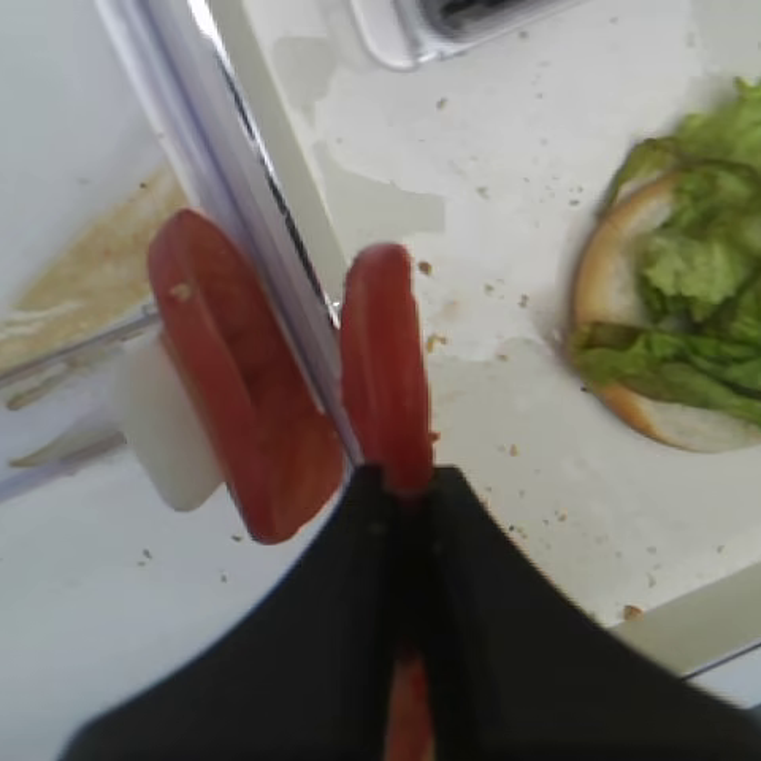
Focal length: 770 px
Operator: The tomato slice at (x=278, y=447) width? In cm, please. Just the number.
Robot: 2.7
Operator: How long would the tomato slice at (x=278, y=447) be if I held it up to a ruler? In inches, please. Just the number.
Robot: 3.3
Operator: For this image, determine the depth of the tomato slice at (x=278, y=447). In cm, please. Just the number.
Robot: 18.3
